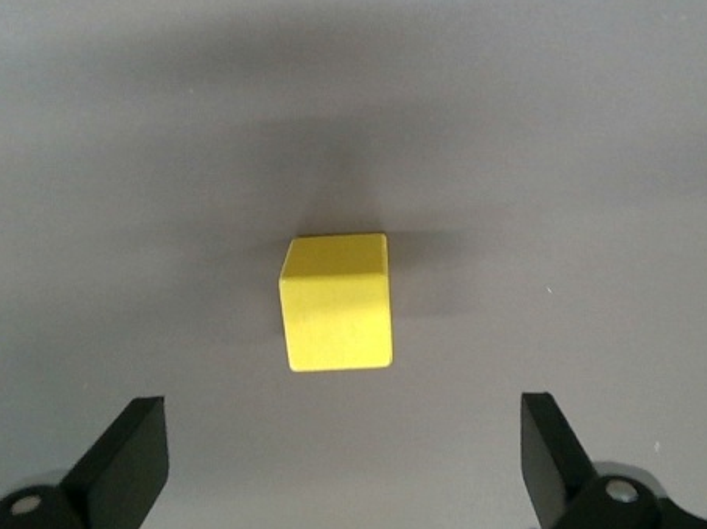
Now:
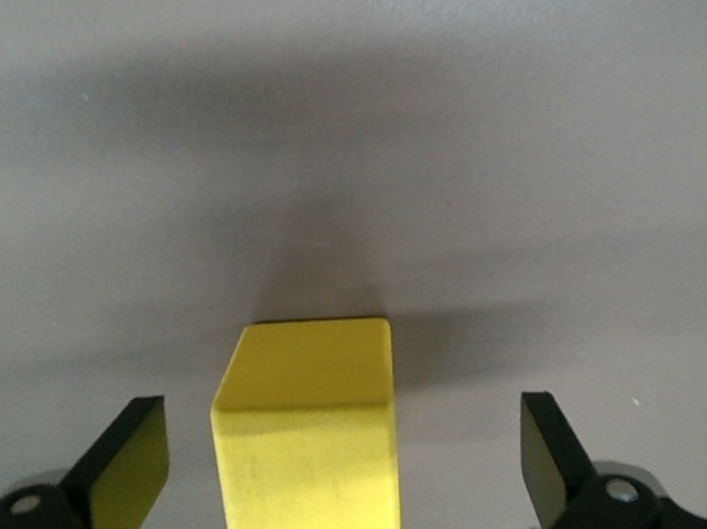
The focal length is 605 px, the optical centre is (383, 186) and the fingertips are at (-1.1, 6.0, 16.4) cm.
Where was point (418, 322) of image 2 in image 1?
[408, 236]
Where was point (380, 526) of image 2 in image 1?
[380, 352]
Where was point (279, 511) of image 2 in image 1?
[319, 341]
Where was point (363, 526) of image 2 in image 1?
[370, 352]
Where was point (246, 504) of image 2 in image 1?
[300, 338]
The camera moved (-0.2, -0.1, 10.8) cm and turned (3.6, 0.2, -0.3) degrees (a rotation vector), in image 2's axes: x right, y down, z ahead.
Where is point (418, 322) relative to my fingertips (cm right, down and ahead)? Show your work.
Same point in image 1: (408, 236)
Lens distortion: small
Without the rotation = (408, 236) rotated by (-3.6, -0.2, 0.3) degrees = (406, 275)
Parallax in y = 275 - 322 = -47 px
Pixels from centre = 275 - 186 = 89 px
Depth = (focal length * move down - pixels from centre * move ahead) / parallax = (605 * (-0.1) - 89 * 10.8) / (-47) = (-60.5 - 961.2) / (-47) = -1021.7 / (-47) = 21.7 cm
Right of the camera = (x - centre x) * depth / focal length = (418 - 383) * 21.7 / 605 = 1.3 cm
Down from the camera = (y - centre y) * depth / focal length = (322 - 186) * 21.7 / 605 = 4.9 cm
From the fingertips = (right, down, depth) - fingertips = (1.3, 4.9, 21.7) - (-1.1, 6.0, 16.4) = (2.4, -1.1, 5.3) cm
If I closed now, would that point be between the fingertips? no
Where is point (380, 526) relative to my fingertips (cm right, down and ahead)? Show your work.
Same point in image 1: (380, 352)
Lens distortion: small
Without the rotation = (380, 352) rotated by (-3.6, -0.2, 0.3) degrees = (377, 394)
Parallax in y = 394 - 526 = -132 px
Pixels from centre = 394 - 186 = 208 px
Depth = (focal length * move down - pixels from centre * move ahead) / parallax = (605 * (-0.1) - 208 * 10.8) / (-132) = (-60.5 - 2246.4) / (-132) = -2306.9 / (-132) = 17.5 cm
Right of the camera: about -0.1 cm
Down from the camera: about 10.0 cm
From the fingertips = (right, down, depth) - fingertips = (-0.1, 10.0, 17.5) - (-1.1, 6.0, 16.4) = (1.0, 4.0, 1.1) cm
If I closed now, would that point be between the fingertips? no
